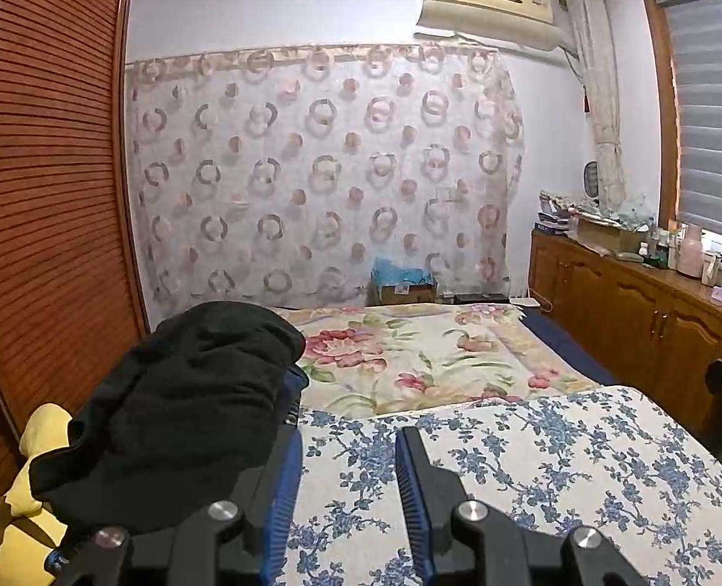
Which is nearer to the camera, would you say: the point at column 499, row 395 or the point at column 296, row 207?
point at column 499, row 395
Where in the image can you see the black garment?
column 191, row 398
